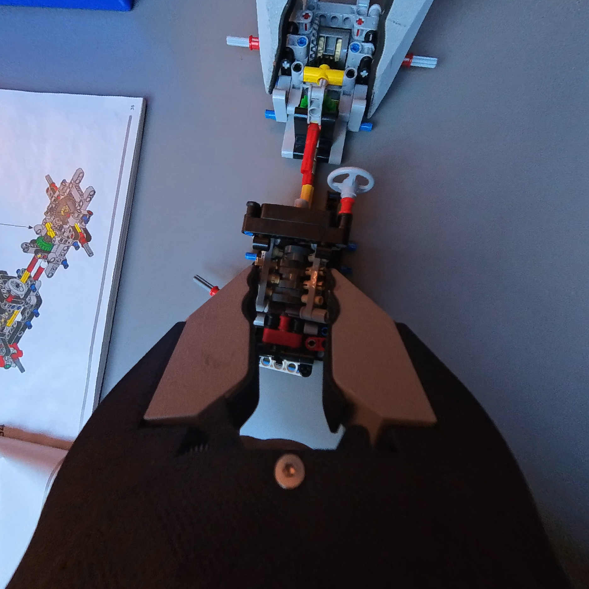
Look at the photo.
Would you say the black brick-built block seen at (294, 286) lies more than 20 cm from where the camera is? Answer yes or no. no
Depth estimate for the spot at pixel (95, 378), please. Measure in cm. The depth is 18.0 cm.
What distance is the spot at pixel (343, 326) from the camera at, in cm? The camera is 9.2 cm from the spot at pixel (343, 326).
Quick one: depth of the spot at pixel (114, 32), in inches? Roughly 7.6 in.
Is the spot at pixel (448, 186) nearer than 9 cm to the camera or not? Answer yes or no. no
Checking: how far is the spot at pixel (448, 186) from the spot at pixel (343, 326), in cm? Just about 13.9 cm.
